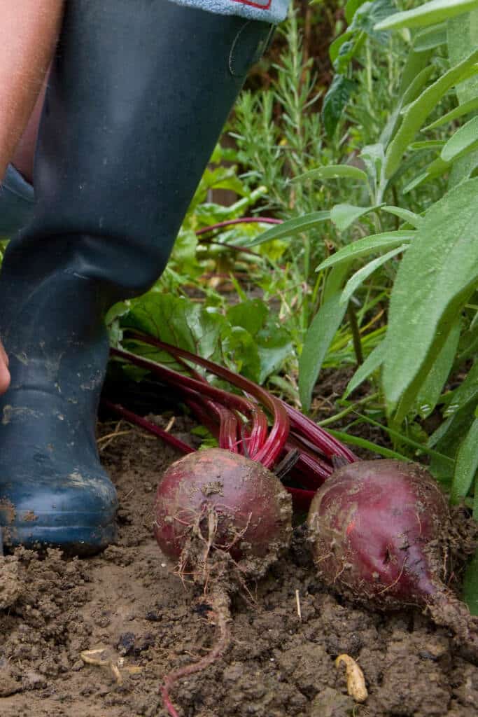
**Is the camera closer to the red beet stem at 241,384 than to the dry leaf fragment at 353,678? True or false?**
false

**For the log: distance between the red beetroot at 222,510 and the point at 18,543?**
14.2cm

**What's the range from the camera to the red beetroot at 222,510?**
71.9cm

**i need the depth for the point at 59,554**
75.7cm

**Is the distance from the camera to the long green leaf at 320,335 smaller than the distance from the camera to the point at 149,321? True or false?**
true

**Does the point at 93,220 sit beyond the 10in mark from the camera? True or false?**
true

